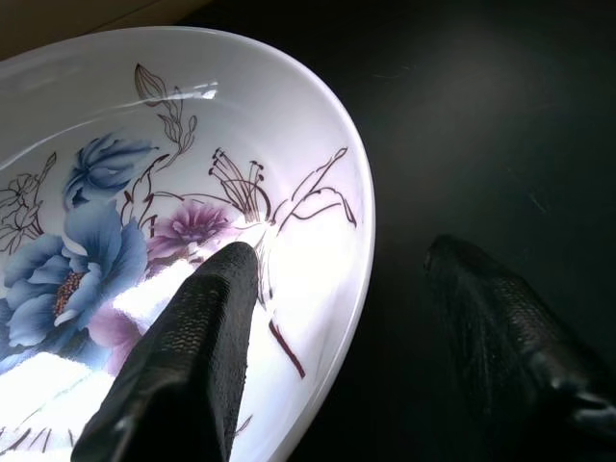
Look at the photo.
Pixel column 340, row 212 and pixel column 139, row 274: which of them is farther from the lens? pixel column 139, row 274
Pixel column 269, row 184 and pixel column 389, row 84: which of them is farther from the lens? pixel column 389, row 84
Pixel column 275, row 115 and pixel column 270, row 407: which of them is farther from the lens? pixel column 275, row 115
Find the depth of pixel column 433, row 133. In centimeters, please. 17.2
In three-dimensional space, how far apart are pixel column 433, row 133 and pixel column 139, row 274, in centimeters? 13.4
